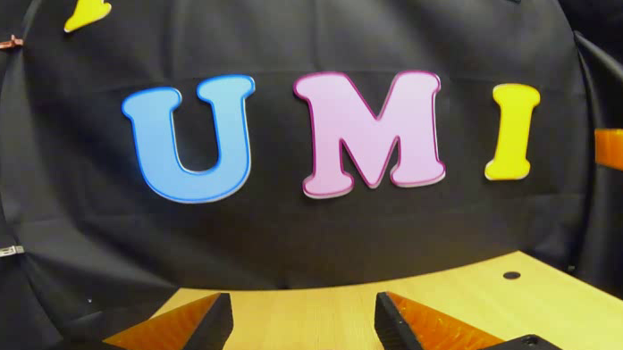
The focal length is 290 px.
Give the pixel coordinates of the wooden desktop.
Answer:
(539, 306)

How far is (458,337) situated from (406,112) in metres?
0.618

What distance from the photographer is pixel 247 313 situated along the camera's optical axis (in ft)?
2.136

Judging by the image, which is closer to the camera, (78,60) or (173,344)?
(173,344)

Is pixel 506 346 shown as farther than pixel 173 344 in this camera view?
No

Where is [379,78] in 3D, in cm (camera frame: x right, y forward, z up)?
(15.8, 61.4, 25.4)

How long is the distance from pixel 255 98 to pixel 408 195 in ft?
1.478

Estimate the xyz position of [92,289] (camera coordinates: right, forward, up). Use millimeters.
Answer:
(-653, 605, -396)

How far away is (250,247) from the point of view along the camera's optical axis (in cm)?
72.1

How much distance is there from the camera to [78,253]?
588mm

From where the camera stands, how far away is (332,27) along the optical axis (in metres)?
0.587

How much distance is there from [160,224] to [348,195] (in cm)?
49.3

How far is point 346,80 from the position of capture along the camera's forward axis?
61.0cm

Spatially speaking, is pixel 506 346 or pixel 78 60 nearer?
pixel 506 346

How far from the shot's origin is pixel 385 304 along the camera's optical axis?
0.428 ft

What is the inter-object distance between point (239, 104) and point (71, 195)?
0.560 meters

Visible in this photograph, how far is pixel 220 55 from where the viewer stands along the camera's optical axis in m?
0.579

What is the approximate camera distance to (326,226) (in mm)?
699
